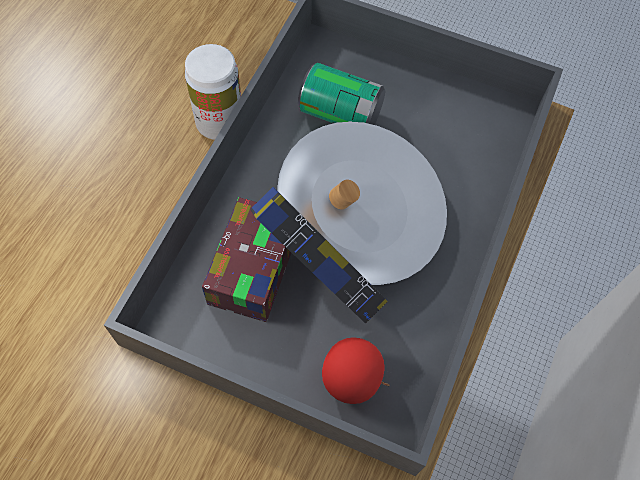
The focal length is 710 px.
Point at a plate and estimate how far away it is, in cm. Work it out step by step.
Pixel: (385, 205)
Endpoints: (310, 133), (432, 255)
Apparent size = √((432 − 310)² + (255 − 133)²) = 173 px
Physical size ≈ 23.1 cm
Distance = focal length × physical size ÷ apparent size = 710 × 23.1 ÷ 173 = 94.8 cm
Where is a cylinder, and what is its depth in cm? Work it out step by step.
Pixel: (344, 194)
Endpoints: (332, 204), (356, 185)
Apparent size = √((356 − 332)² + (204 − 185)²) = 31 px
Physical size ≈ 4.0 cm
Distance = focal length × physical size ÷ apparent size = 710 × 4.0 ÷ 31 = 91.6 cm
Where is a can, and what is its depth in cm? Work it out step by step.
Pixel: (339, 96)
Endpoints: (302, 84), (379, 112)
Apparent size = √((379 − 302)² + (112 − 84)²) = 82 px
Physical size ≈ 11.7 cm
Distance = focal length × physical size ÷ apparent size = 710 × 11.7 ÷ 82 = 101.3 cm
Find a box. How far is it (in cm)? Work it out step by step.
Pixel: (317, 254)
Endpoints: (261, 199), (375, 313)
Apparent size = √((375 − 261)² + (313 − 199)²) = 161 px
Physical size ≈ 19.7 cm
Distance = focal length × physical size ÷ apparent size = 710 × 19.7 ÷ 161 = 86.9 cm
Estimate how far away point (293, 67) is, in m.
1.095
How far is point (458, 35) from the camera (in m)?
1.039
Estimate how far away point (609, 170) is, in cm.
199.2
